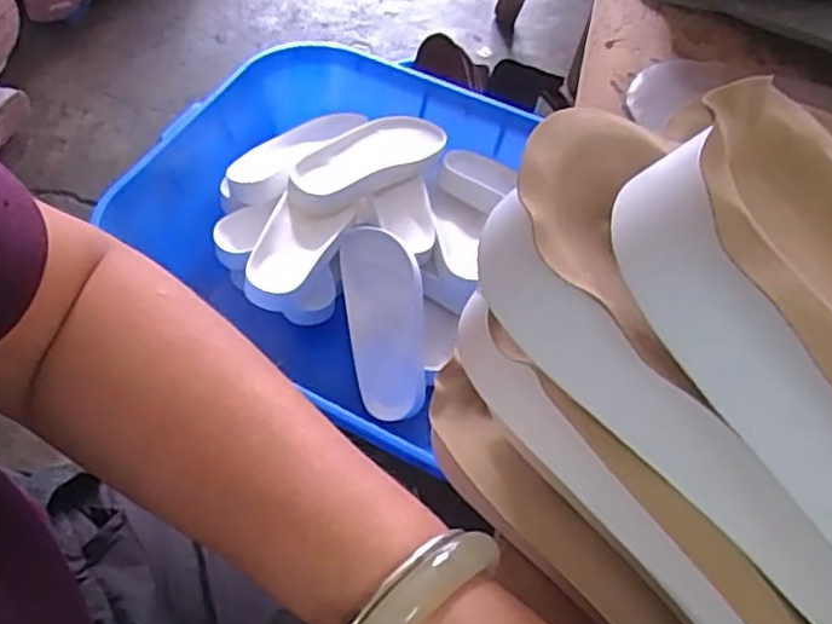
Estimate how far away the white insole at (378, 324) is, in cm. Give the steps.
Opposite edges: (373, 227), (400, 421)
Real size ≈ 24.1 cm
Apparent size = sqrt((400 - 373)^2 + (421 - 227)^2) = 196 px
Focal length ≈ 730 px
Distance = focal length * real size / apparent size = 730 * 24.1 / 196 = 89.8 cm
